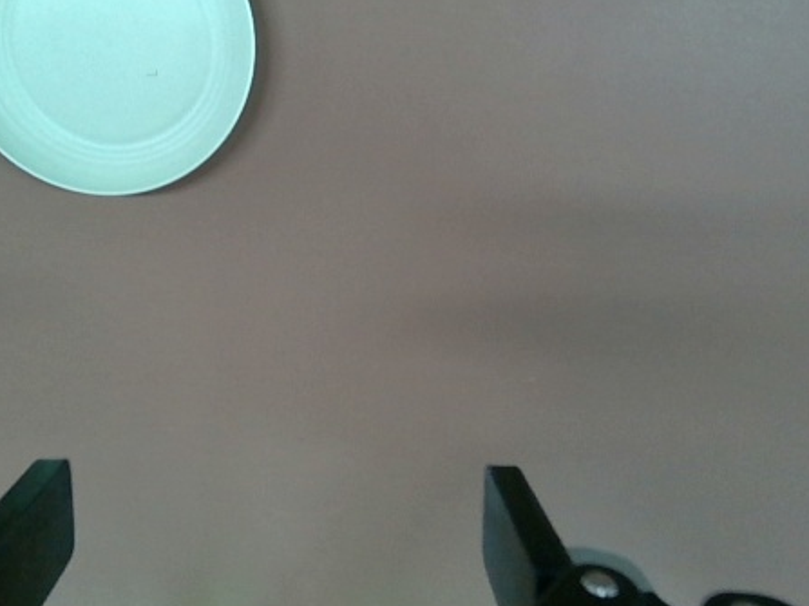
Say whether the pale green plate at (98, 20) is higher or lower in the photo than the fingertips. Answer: higher
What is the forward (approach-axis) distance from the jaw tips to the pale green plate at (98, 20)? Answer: ~0.381 m
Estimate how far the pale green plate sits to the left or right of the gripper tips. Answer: 0.159 m to the left
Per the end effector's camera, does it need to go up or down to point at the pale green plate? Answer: up
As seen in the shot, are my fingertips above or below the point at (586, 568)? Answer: above
